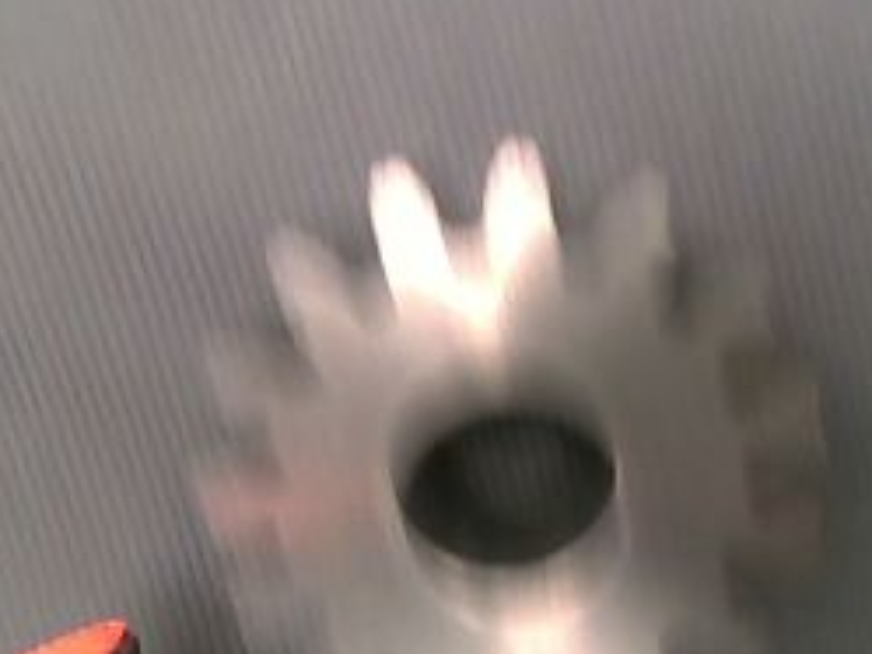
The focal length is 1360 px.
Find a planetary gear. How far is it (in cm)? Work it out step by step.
Position in the image: (516, 487)
Edges: (235, 446), (818, 496)
Span in the image = √((818 − 235)² + (496 − 446)²) = 585 px
Physical span ≈ 4.7 cm
Depth = focal length × physical span ÷ span in the image = 1360 × 4.7 ÷ 585 = 10.9 cm
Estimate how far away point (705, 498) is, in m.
0.104
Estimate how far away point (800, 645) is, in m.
0.115
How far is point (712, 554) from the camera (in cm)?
10.4
